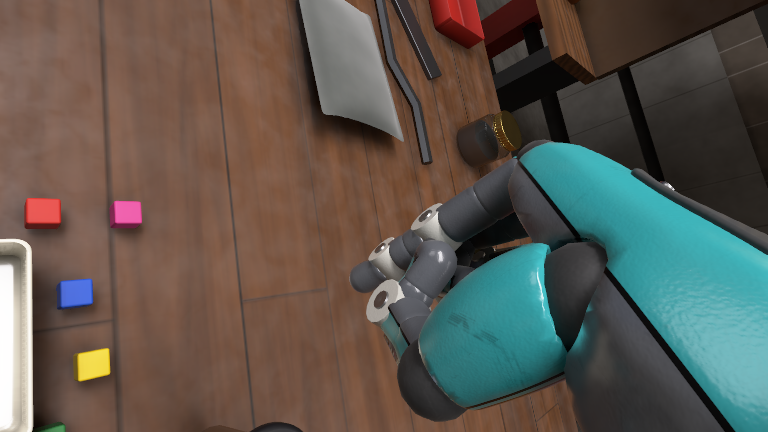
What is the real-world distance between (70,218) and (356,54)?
440 millimetres

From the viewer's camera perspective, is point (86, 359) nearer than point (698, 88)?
Yes

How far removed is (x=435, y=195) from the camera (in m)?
0.763

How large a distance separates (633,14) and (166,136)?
172.5cm

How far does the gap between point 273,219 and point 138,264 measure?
159 millimetres

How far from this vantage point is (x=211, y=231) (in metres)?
0.440

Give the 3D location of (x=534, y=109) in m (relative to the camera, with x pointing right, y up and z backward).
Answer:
(1.442, 1.021, -3.770)

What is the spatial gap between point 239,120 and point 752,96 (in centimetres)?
408.0

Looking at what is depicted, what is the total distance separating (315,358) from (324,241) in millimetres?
153

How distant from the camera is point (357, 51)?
2.049 ft

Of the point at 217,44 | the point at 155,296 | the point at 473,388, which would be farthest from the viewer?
the point at 217,44

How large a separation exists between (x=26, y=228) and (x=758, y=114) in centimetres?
427.3

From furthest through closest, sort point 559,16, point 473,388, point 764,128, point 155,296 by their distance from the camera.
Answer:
point 764,128, point 559,16, point 155,296, point 473,388

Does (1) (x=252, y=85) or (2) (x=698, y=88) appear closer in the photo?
(1) (x=252, y=85)

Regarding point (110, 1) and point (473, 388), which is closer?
point (473, 388)

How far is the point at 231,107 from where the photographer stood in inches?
19.56

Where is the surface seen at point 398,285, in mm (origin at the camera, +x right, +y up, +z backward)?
(3, -16, -90)

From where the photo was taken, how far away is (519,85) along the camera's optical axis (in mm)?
1532

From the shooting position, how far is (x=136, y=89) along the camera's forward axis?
16.59 inches

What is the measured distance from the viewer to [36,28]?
0.372m

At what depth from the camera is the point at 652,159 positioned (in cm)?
199.1

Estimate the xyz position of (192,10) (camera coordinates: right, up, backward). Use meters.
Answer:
(-0.240, 0.257, -0.492)

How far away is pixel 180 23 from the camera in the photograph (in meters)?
0.476
